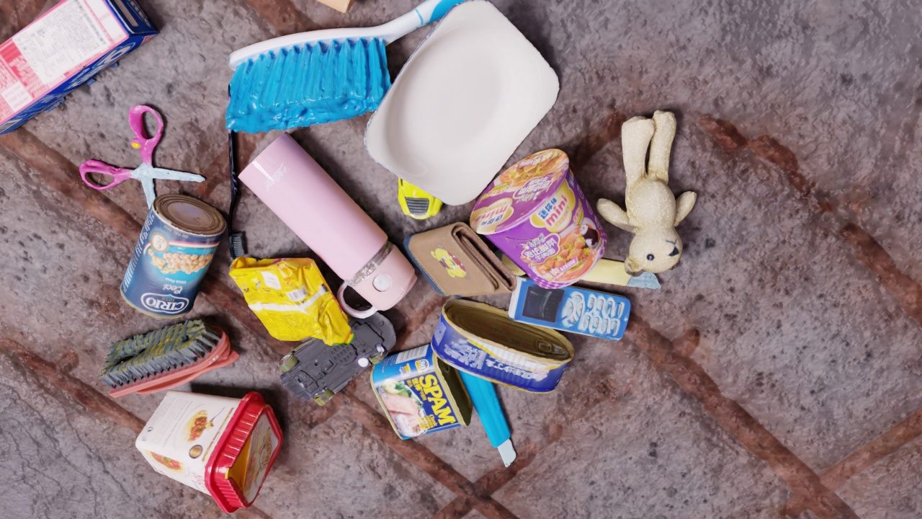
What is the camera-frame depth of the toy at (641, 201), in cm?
63.2
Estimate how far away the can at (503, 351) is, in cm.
70.7
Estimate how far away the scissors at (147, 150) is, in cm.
68.5
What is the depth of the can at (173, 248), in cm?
68.8
